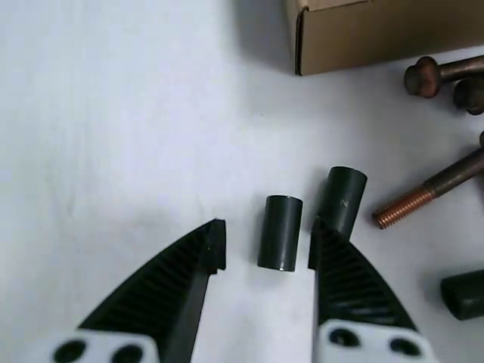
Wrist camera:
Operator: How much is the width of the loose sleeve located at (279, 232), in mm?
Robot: Approximately 17 millimeters.
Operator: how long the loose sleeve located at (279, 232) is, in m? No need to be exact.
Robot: Estimated 0.03 meters.
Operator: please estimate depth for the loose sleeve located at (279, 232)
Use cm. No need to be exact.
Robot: Around 15 centimeters.
